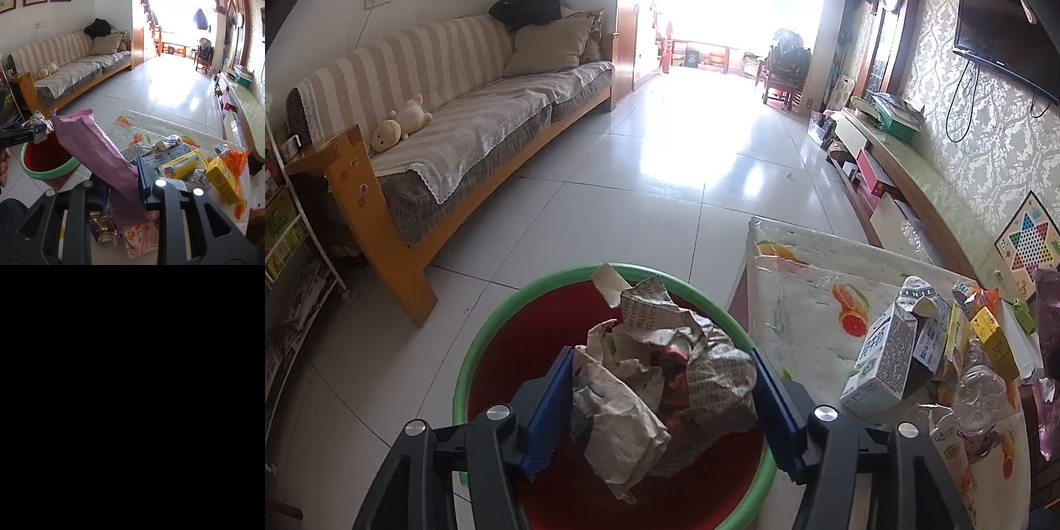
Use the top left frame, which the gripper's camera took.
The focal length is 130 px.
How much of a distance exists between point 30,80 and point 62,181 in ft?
2.762

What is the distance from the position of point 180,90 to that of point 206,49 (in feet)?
5.454

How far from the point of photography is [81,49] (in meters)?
1.456

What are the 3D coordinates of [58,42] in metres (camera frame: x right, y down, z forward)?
(-0.927, -1.159, 1.082)

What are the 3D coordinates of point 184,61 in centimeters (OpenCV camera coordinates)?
(158.6, -209.7, 306.9)

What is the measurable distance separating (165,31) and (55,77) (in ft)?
13.348

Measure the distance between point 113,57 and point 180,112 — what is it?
113.7cm

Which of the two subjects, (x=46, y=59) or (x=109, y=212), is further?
(x=46, y=59)

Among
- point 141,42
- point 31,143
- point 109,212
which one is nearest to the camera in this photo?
point 109,212

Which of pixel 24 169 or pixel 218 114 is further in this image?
pixel 218 114

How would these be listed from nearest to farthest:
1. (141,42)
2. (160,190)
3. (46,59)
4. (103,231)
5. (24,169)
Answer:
(160,190) < (103,231) < (24,169) < (46,59) < (141,42)

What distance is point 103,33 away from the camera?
1.500 m

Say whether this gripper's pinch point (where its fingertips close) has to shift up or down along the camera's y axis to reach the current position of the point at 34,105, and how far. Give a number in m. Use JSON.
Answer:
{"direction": "up", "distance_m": 0.242}

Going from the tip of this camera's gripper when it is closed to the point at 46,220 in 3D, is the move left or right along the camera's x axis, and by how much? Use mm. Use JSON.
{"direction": "left", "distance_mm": 34}

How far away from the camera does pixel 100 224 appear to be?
188 mm

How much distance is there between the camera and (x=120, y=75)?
189.1cm

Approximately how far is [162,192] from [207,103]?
66.92 inches

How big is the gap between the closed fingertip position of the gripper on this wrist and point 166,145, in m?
0.179

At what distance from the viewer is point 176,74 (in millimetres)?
2088

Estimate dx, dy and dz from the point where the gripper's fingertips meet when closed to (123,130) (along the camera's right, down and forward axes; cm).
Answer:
(-2.1, -3.9, 27.7)

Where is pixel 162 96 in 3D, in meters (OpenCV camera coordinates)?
(0.374, -0.435, 1.448)

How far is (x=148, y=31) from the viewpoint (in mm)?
2218

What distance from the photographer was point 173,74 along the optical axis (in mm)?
2071

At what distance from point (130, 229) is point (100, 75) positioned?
149.9cm

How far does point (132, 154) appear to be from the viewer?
0.925 feet

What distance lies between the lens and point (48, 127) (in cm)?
24.1

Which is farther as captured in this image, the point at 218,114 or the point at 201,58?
the point at 201,58
